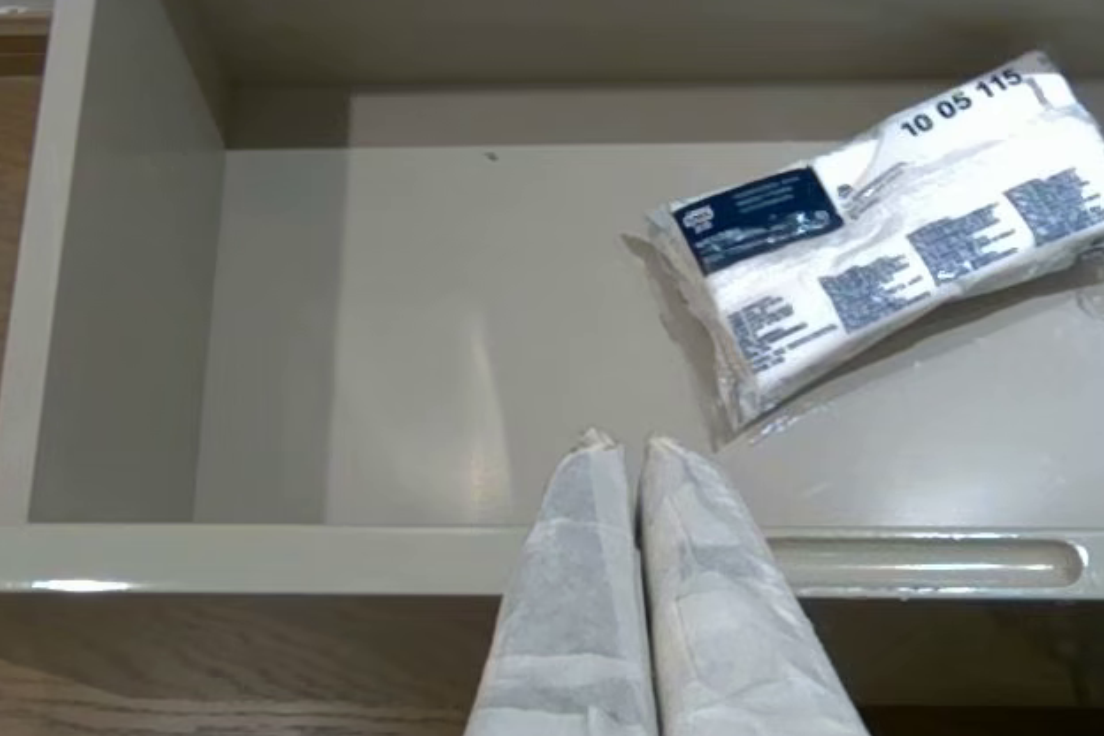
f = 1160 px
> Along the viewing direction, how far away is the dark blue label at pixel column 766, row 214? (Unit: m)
0.522 meters
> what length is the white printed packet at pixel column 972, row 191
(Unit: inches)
7.7 inches
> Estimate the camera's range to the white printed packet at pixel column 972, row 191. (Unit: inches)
19.8 inches
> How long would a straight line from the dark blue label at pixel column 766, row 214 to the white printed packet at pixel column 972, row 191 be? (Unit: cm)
8.8 centimeters
